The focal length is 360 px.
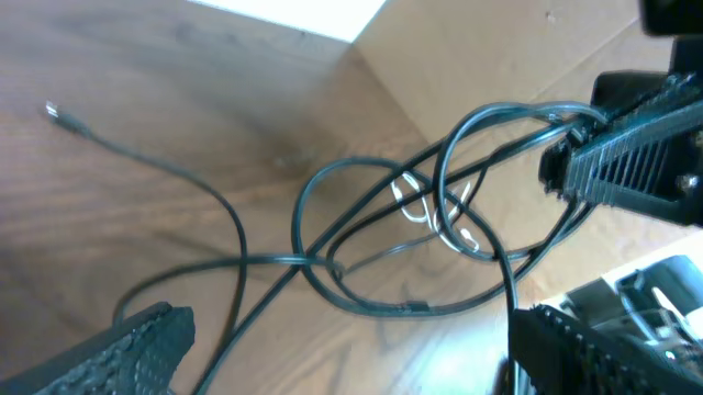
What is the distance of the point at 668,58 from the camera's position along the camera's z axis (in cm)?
64.7

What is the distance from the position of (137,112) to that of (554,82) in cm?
76.1

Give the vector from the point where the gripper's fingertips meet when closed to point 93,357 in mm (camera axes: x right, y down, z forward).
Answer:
(-47, -4, -30)

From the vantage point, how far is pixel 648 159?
0.16m

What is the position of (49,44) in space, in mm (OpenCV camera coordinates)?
(-288, -146, 335)

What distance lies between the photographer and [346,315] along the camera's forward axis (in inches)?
15.39

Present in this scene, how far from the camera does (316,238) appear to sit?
0.43 metres

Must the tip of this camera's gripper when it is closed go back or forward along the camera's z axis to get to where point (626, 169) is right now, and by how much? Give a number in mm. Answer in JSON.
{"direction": "forward", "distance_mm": 63}

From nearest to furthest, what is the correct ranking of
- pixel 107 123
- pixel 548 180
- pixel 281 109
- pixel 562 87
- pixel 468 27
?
pixel 548 180 < pixel 107 123 < pixel 281 109 < pixel 562 87 < pixel 468 27

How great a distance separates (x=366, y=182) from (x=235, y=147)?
0.749 feet

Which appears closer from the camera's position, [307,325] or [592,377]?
[592,377]

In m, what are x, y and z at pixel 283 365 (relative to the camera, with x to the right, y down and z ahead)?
(-0.061, 0.146, 0.309)

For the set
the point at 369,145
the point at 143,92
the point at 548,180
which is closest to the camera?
the point at 548,180

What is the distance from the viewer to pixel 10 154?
0.26 meters

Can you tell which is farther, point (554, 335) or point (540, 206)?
point (540, 206)

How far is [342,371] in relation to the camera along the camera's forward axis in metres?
0.35

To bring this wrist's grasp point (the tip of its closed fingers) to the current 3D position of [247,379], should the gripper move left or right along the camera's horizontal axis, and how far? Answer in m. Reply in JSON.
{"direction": "left", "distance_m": 0.084}

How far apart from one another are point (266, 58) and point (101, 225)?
41.6 cm

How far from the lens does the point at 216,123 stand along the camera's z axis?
0.43m

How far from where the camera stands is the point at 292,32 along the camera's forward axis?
740 millimetres

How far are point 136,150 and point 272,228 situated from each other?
0.15 metres

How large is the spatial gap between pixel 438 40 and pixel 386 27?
0.14 m

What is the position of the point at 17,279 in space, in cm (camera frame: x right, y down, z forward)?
(-21.3, 5.1, 22.3)

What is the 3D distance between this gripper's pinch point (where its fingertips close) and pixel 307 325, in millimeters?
273

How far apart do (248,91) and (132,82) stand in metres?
0.16

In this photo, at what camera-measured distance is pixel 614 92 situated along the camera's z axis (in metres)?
0.19

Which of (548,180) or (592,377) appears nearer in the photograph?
(592,377)
